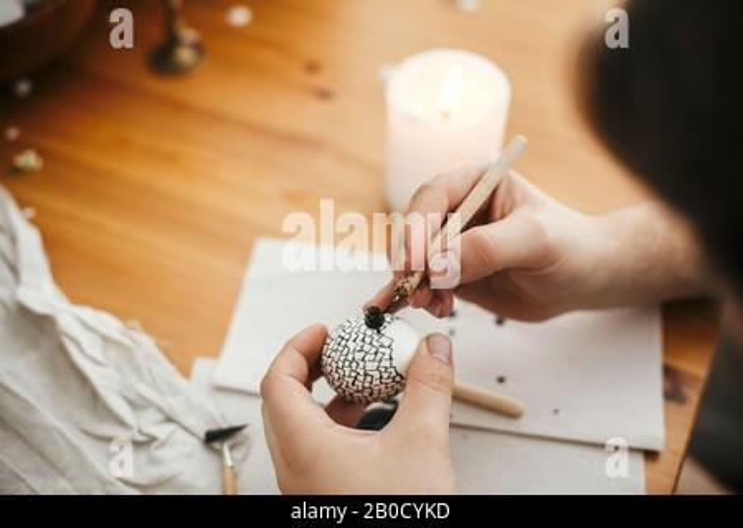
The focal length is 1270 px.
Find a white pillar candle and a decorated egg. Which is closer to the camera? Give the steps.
White pillar candle: pixel (441, 117), depth ≈ 71.1 cm
Decorated egg: pixel (369, 357), depth ≈ 57.3 cm
Compare the depths: 57.3 < 71.1
Answer: decorated egg
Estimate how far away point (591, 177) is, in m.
0.774
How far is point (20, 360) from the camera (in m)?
0.655
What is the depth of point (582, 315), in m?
0.710
